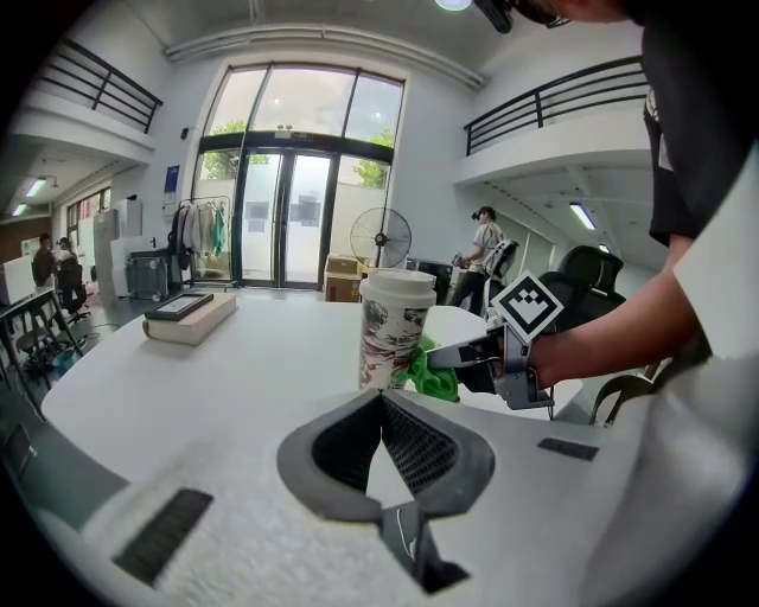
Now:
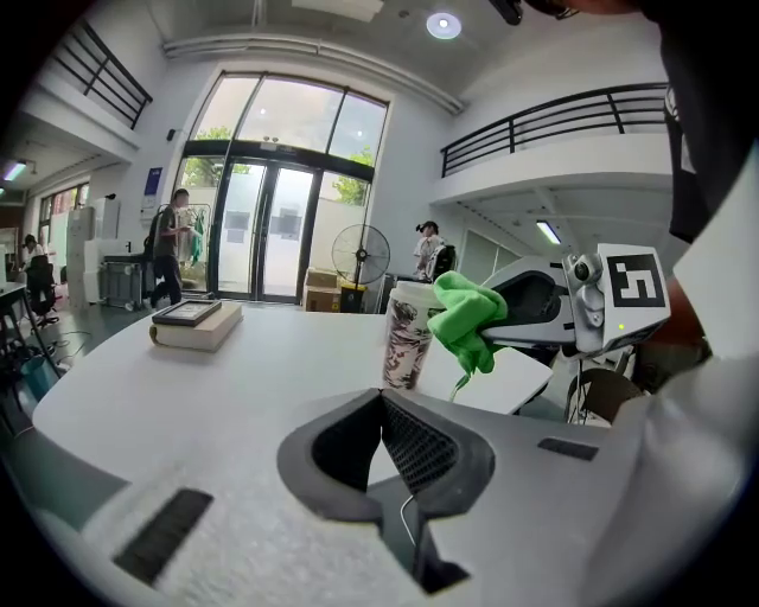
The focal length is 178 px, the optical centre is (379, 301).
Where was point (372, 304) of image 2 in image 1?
hidden
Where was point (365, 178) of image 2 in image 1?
[386, 160]
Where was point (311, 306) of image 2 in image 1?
[330, 292]
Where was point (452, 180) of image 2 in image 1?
[477, 159]
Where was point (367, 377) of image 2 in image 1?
[343, 384]
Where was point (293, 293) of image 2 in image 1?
[315, 279]
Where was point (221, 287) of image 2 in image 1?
[245, 275]
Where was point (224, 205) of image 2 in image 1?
[243, 196]
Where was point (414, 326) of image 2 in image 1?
[385, 332]
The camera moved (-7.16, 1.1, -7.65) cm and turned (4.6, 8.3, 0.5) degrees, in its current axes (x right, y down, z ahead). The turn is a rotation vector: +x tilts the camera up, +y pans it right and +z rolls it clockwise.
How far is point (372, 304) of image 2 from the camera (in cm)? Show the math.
Match in image 1: hidden, so can't triangulate
Estimated depth ≈ 319.0 cm
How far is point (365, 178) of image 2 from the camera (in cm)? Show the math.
Match in image 1: (386, 160)
Lens distortion: too large to triangulate
Estimated depth ≈ 290.9 cm
